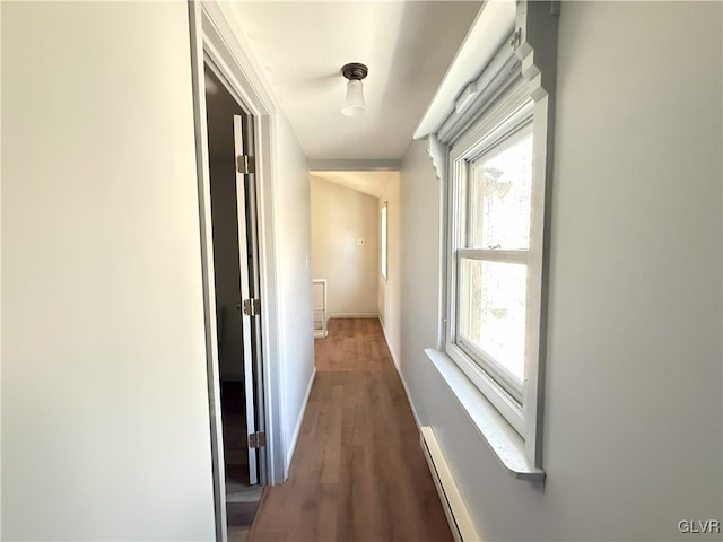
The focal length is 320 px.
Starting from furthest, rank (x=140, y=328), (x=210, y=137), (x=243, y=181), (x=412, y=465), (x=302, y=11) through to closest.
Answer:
(x=210, y=137) > (x=412, y=465) > (x=243, y=181) > (x=302, y=11) > (x=140, y=328)

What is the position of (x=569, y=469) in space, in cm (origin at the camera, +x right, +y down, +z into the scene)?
(48, 45, 74)

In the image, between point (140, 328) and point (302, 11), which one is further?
point (302, 11)

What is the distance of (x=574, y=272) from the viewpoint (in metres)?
0.72

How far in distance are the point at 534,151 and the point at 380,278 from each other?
5005mm

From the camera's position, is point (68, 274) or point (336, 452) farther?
point (336, 452)

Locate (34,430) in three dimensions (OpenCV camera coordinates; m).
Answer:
(-0.42, 0.21, 0.42)

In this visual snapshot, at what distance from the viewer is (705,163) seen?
0.45 m

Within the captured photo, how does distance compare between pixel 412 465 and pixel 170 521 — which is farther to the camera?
pixel 412 465

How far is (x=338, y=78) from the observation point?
152cm

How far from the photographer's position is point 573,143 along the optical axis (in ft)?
2.38

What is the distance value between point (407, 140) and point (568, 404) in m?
2.21

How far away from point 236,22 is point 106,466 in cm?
131

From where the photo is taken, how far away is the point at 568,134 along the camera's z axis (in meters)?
0.74

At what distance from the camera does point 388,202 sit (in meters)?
4.35

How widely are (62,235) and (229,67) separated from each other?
1.04 meters

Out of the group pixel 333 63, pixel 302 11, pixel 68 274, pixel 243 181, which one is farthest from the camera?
pixel 243 181

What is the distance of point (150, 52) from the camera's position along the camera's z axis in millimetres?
660

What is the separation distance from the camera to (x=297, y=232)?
2.45 metres

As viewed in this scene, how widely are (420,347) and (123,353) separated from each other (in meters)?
2.04

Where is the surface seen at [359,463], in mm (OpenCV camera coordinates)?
(-11, 1228, 2061)

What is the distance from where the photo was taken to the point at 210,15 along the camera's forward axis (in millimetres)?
936

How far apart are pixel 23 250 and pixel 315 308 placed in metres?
5.03
